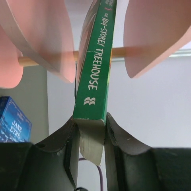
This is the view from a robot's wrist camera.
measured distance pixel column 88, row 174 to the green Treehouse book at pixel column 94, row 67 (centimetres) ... 76.4
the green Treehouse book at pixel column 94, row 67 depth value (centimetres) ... 13.0
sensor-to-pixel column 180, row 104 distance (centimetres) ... 79.6
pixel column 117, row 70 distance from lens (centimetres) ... 81.6
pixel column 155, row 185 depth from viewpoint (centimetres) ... 3.4
